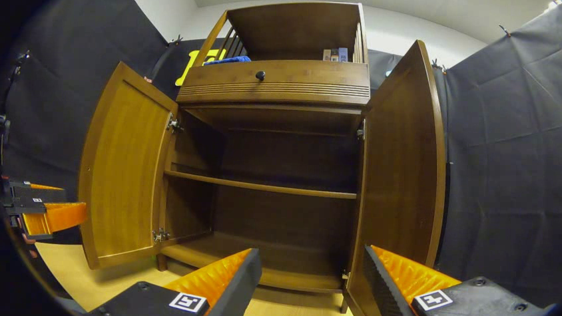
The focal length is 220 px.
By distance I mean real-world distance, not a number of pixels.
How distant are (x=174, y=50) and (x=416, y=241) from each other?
1545 millimetres

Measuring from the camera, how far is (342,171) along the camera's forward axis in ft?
2.680

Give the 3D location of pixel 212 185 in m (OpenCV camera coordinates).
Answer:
(-0.289, 0.132, 0.859)

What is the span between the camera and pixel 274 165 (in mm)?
861

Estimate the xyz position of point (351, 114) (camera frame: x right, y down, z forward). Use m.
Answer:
(0.176, -0.126, 0.504)

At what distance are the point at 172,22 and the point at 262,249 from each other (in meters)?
2.338

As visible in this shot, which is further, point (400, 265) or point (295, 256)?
point (295, 256)

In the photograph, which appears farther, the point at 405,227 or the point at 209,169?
the point at 209,169

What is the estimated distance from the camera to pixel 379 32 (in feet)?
5.338

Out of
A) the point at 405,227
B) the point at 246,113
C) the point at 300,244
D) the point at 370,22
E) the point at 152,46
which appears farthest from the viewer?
the point at 370,22

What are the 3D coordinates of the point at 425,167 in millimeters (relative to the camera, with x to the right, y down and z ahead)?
(156, 13, 194)

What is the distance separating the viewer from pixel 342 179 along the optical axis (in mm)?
811

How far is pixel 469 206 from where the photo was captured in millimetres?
734

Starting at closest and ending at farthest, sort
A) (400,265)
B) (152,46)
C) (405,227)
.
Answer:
1. (400,265)
2. (405,227)
3. (152,46)

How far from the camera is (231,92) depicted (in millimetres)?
558

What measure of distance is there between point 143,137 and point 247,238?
1.992ft

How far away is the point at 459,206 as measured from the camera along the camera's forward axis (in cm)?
80.4

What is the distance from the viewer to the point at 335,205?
80.9cm

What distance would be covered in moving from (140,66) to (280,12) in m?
0.837

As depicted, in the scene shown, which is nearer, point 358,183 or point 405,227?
point 405,227

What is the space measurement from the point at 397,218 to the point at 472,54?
4.549 ft

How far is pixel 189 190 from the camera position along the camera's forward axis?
69.2cm

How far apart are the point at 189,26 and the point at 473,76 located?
2566 mm
